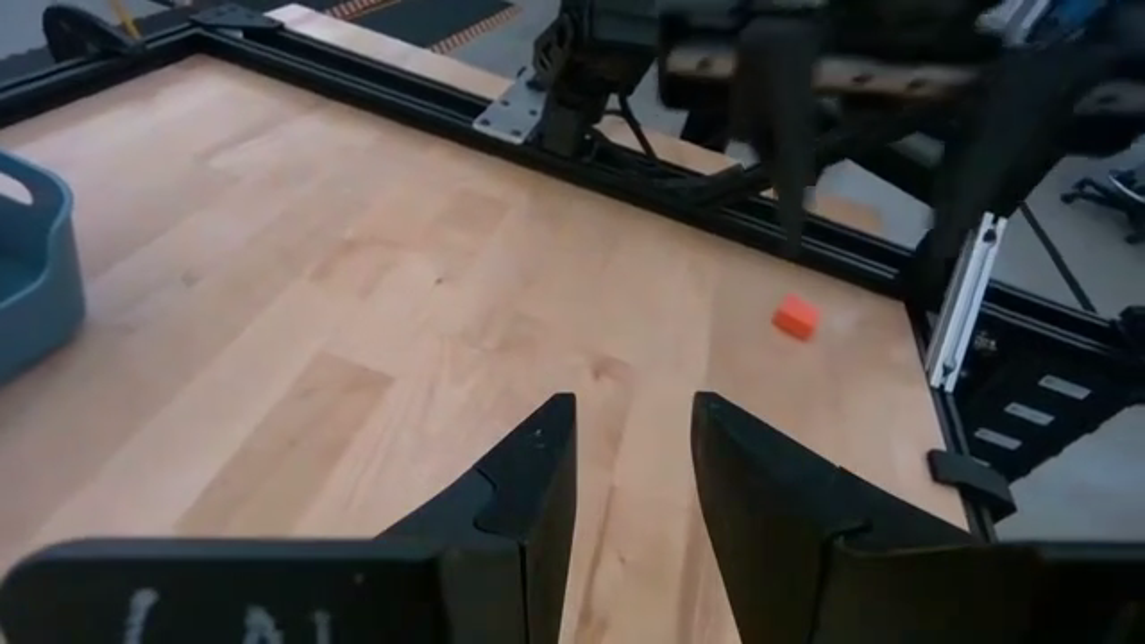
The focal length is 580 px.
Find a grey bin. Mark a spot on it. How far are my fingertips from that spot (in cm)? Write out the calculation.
Where the fingertips would meet: pixel (630, 429), depth ≈ 11.0 cm
Grey bin: pixel (42, 278), depth ≈ 26.8 cm
Ahead = object depth - fingertip depth = 26.8 - 11.0 = 15.8 cm
Right of the fingertips ≈ -26.0 cm
Down from the fingertips ≈ -4.2 cm
Total distance = sqrt(ahead^2 + right^2 + down^2) = sqrt(15.8^2 + (-26.0)^2 + (-4.2)^2) = 30.7 cm
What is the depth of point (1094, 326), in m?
0.556
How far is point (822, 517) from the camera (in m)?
0.062
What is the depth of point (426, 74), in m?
0.621
